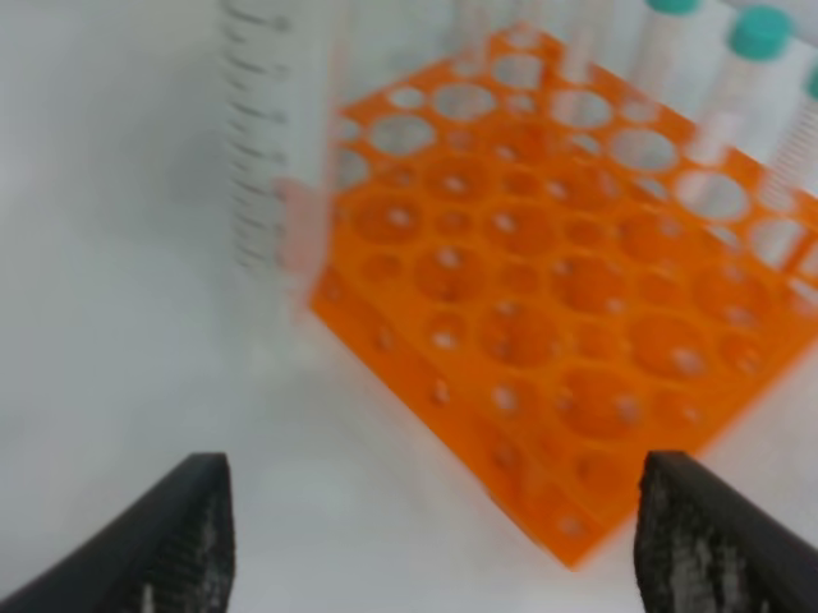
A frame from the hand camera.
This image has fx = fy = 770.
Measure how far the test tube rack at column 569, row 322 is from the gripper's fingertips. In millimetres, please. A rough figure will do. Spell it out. One hundred seventy-seven millimetres
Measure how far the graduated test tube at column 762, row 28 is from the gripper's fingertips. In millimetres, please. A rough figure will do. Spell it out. Two hundred forty-four millimetres
